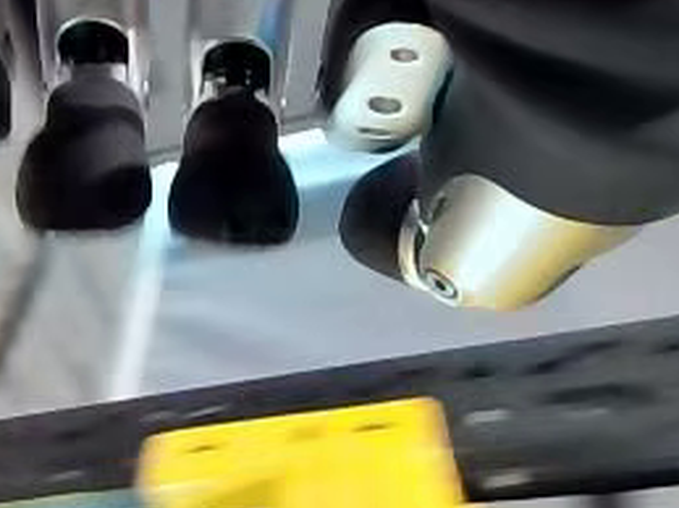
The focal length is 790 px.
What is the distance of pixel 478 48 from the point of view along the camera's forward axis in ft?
0.24

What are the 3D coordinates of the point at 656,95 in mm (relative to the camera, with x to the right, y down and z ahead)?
(26, -13, 68)

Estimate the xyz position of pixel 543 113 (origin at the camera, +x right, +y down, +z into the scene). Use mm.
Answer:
(19, -13, 75)

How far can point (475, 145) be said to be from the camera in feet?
0.36

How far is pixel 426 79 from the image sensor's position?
131mm

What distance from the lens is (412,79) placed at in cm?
13.2

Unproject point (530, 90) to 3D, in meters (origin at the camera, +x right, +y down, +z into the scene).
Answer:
(0.017, -0.015, 0.073)

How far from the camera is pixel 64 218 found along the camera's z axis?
0.13 meters

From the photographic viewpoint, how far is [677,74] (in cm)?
6.4

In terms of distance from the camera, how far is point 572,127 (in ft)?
0.25

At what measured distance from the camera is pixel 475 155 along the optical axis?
0.11 m

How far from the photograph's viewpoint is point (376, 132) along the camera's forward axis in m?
0.14
